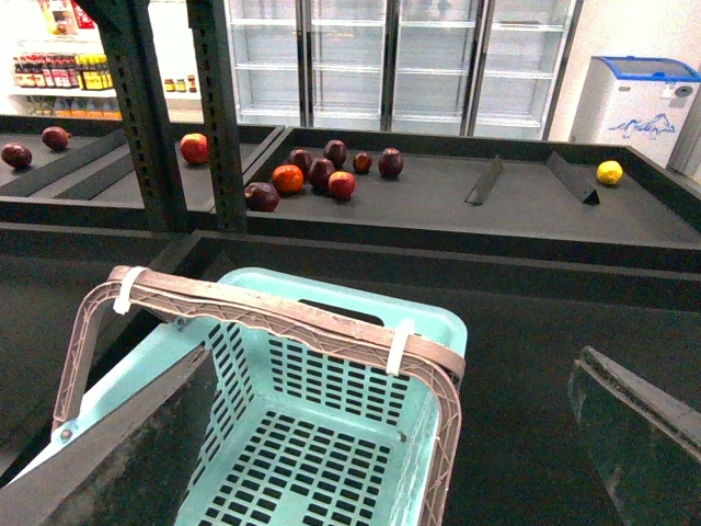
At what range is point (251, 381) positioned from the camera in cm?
56.5

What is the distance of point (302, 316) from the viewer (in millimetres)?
294

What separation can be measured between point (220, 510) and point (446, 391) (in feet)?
1.120

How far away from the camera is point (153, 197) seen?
861 millimetres

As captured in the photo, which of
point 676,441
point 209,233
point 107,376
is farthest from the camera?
point 209,233

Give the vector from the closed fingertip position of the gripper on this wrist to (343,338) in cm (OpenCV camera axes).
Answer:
(-1.3, 2.4, 18.0)

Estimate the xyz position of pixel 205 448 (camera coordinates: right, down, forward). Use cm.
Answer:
(-16.1, 20.1, 48.3)

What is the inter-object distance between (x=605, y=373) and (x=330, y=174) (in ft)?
3.919

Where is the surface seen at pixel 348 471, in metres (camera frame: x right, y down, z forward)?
(-0.002, 0.239, 0.510)

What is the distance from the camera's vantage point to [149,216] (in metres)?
0.889

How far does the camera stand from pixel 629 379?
85 mm

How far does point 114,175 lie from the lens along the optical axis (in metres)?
1.335

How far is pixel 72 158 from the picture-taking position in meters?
1.413

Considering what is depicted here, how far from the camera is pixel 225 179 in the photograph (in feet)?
2.683

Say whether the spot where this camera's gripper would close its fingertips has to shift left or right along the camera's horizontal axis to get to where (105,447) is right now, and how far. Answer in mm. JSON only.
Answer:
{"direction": "left", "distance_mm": 46}

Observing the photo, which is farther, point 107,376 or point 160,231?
point 160,231

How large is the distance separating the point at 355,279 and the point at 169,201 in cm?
41.1

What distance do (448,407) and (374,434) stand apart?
323mm

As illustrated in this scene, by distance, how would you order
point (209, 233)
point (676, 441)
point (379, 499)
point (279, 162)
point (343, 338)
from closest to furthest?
point (676, 441), point (343, 338), point (379, 499), point (209, 233), point (279, 162)

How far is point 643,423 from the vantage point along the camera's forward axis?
0.077m

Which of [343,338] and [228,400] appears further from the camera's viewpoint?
[228,400]

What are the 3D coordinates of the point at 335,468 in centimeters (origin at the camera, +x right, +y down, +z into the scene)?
(-1.7, 23.9, 51.9)

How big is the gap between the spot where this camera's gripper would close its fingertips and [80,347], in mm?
305

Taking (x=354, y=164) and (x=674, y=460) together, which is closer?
(x=674, y=460)

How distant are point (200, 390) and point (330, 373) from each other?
46.4 cm

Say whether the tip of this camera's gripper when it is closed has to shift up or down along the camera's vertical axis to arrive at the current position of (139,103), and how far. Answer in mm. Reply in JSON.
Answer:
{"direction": "up", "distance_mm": 310}

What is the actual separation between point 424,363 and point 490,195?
1085mm
